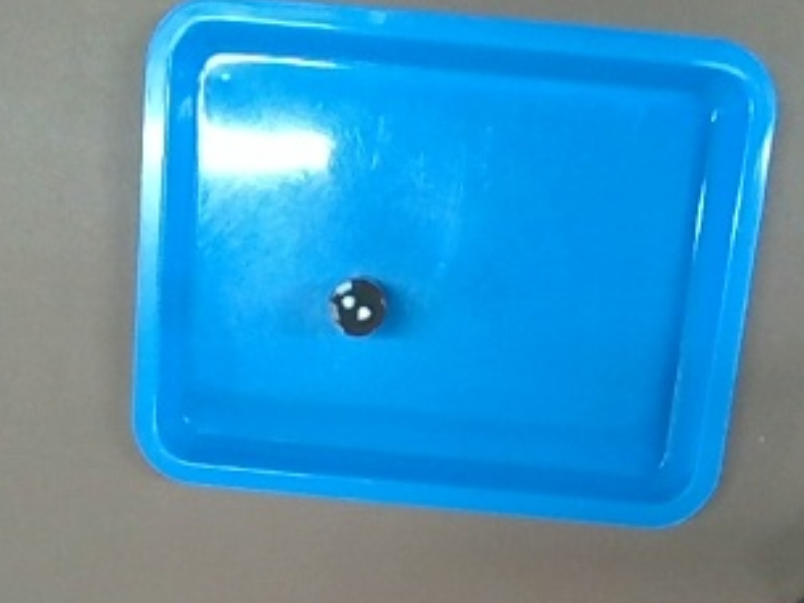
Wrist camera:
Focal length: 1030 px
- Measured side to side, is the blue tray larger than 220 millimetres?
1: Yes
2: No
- 1
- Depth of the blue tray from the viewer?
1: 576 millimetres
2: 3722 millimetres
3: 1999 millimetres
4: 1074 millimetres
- 1
